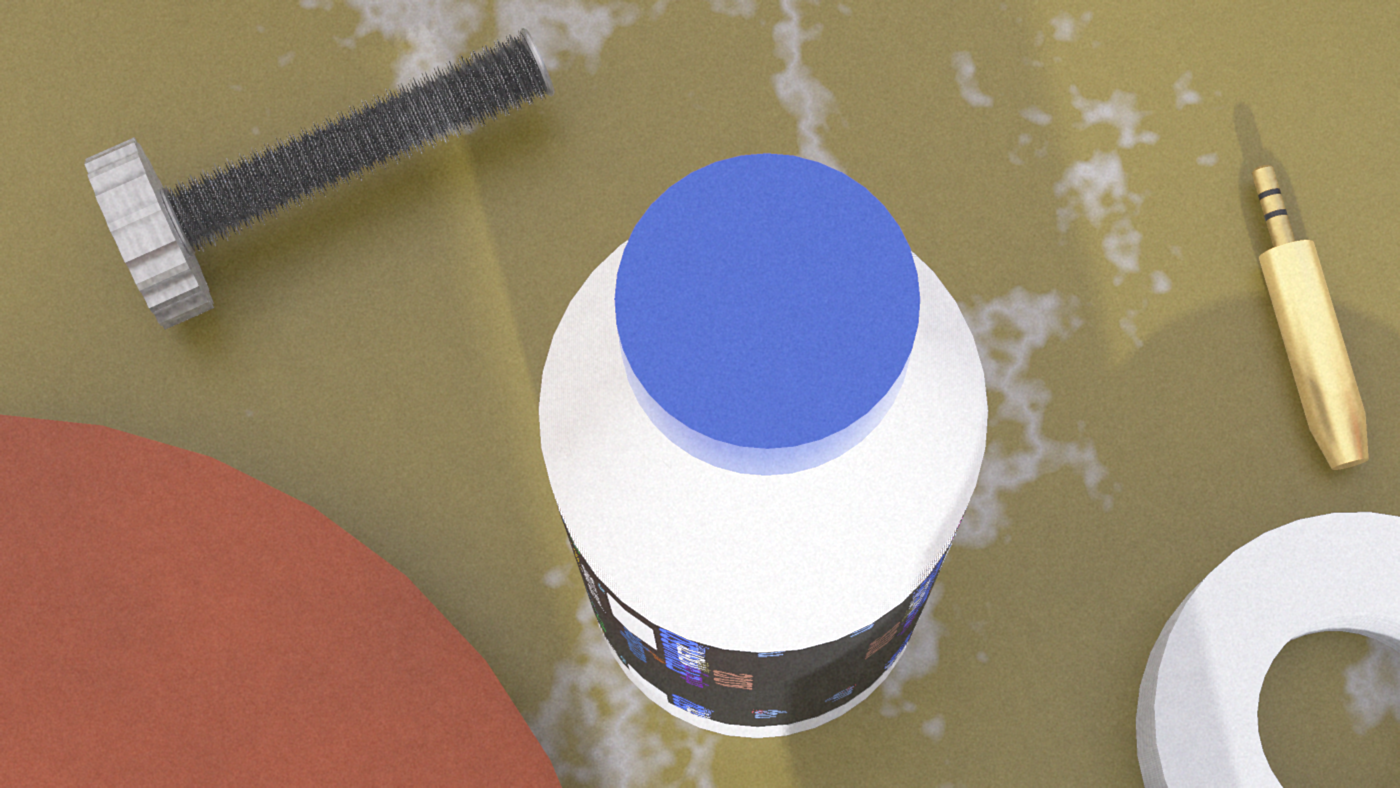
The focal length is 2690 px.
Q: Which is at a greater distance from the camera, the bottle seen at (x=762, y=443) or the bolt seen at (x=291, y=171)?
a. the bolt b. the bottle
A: a
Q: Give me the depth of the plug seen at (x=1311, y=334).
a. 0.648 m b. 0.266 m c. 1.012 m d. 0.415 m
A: d
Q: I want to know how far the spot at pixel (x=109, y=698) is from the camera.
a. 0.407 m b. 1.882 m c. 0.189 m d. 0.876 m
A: a
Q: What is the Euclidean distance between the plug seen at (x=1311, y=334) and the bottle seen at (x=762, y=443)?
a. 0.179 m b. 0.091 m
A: a
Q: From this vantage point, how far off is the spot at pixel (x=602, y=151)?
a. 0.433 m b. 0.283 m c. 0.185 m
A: a
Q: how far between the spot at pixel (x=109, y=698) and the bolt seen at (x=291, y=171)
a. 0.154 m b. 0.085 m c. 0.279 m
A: b
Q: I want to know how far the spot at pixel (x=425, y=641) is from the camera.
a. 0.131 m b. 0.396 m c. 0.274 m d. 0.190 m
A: b
